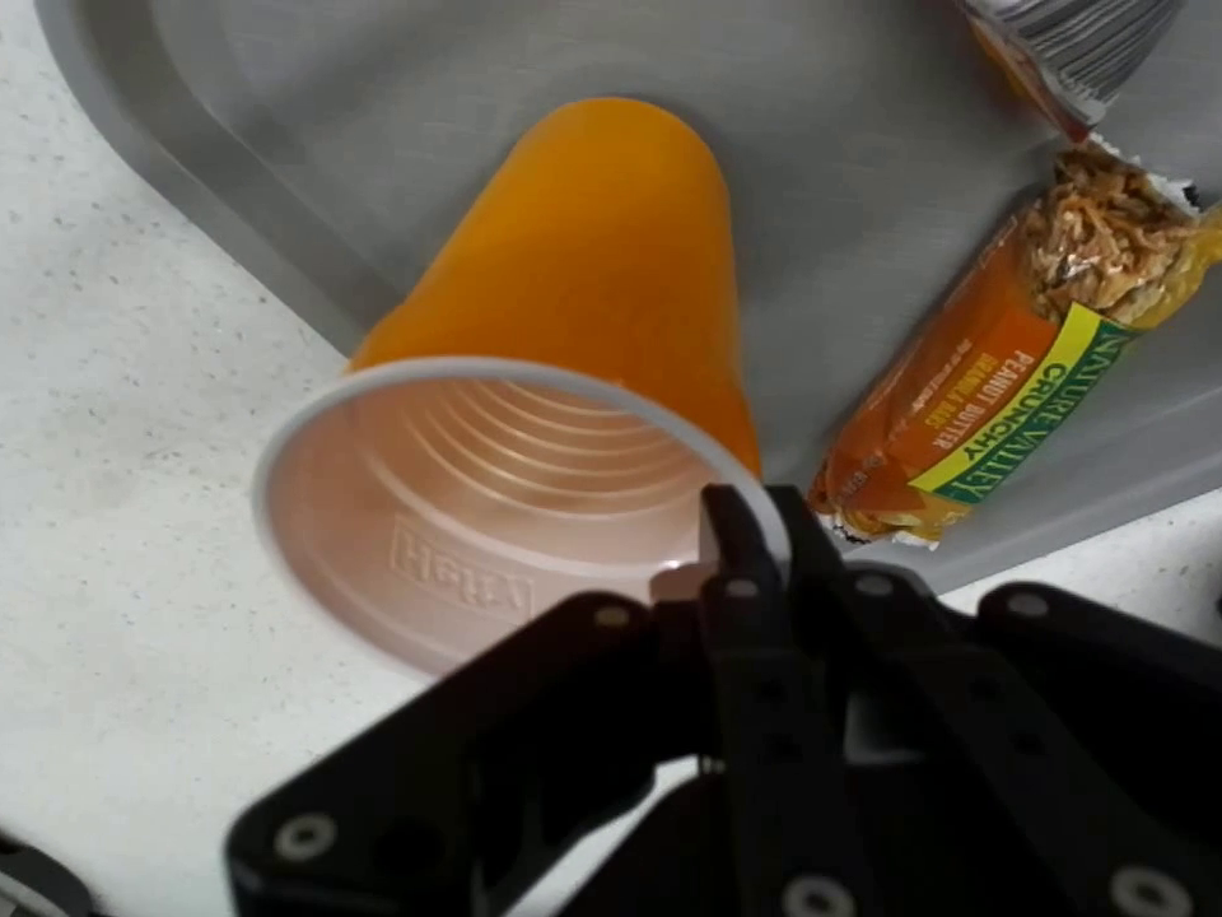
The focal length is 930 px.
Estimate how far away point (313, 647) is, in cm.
39.2
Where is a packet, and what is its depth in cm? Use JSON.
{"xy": [1090, 269], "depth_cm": 21.4}
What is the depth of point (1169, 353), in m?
0.253
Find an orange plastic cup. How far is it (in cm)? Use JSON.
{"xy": [484, 479], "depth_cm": 20.5}
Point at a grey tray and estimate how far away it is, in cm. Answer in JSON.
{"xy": [320, 119], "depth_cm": 23.8}
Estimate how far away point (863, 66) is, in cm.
21.5
